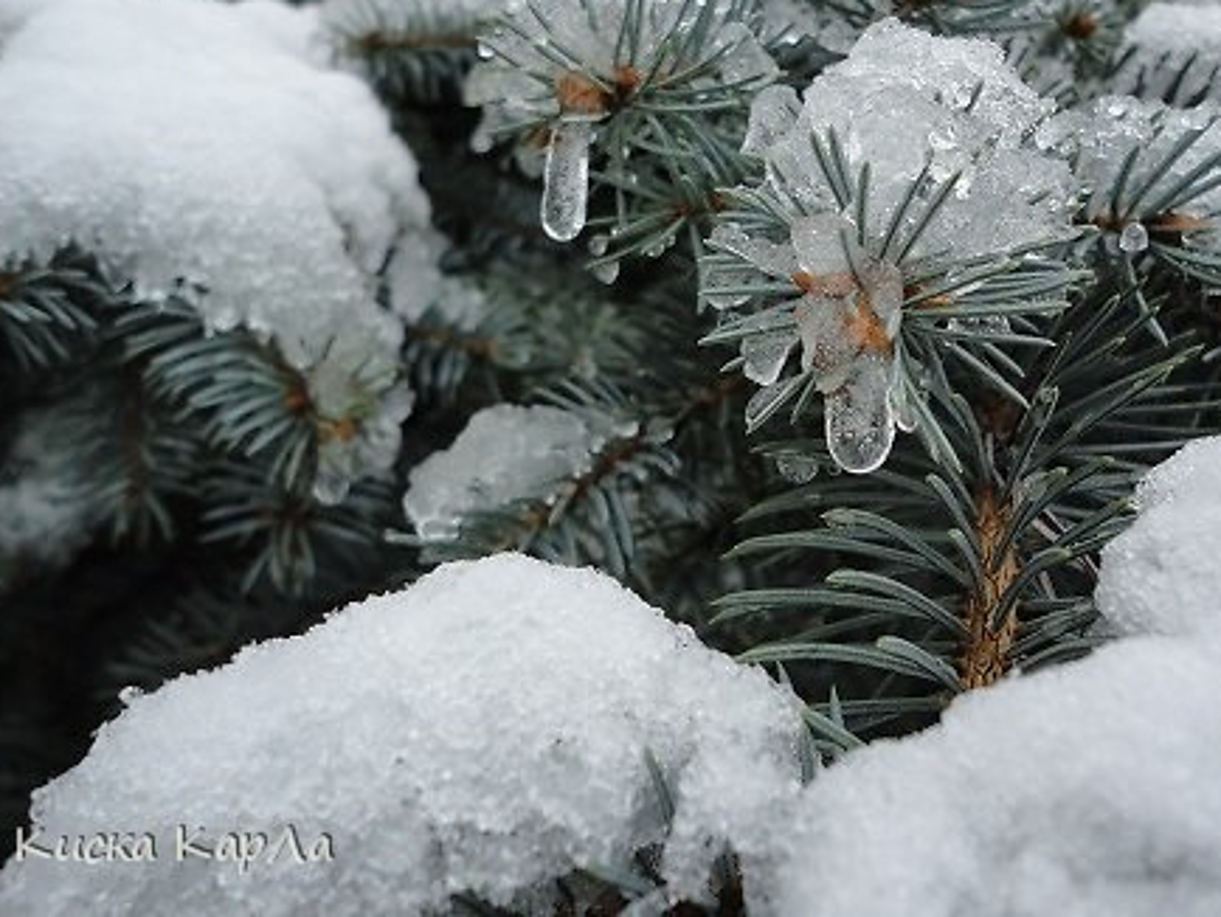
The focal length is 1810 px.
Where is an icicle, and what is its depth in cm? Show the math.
Position in the image: (566, 181)
Edge pixels: (558, 240), (572, 122)
Span in the image = √((572 - 558)² + (240 - 122)²) = 119 px
Physical span ≈ 2.6 cm
Depth = focal length × physical span / span in the image = 1810 × 2.6 / 119 = 39.5 cm
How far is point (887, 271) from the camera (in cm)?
32.4
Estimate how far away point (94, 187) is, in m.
0.480
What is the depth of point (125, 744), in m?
0.322
